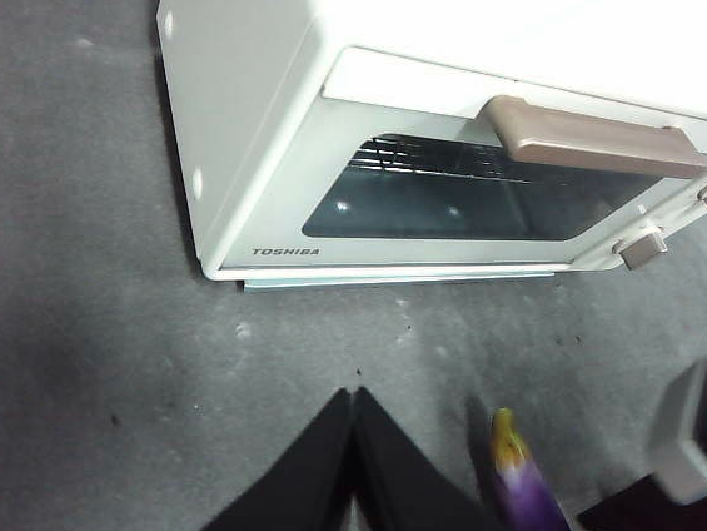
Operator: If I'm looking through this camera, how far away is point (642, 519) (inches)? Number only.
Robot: 11.5
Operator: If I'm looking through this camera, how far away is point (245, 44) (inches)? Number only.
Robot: 10.1
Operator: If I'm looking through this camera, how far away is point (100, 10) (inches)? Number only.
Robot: 17.1
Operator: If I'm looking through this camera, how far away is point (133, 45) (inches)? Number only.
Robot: 16.9
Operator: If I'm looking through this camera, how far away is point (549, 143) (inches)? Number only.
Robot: 9.3
